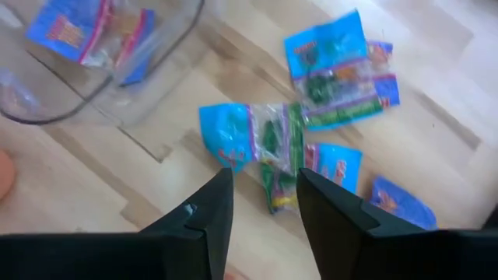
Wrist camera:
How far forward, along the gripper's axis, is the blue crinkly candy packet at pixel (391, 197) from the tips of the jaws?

Something like 10.7 cm.

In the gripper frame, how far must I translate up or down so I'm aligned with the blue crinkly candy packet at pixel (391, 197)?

You'd move 8.0 cm down.

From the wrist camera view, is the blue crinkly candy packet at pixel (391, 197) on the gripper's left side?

No

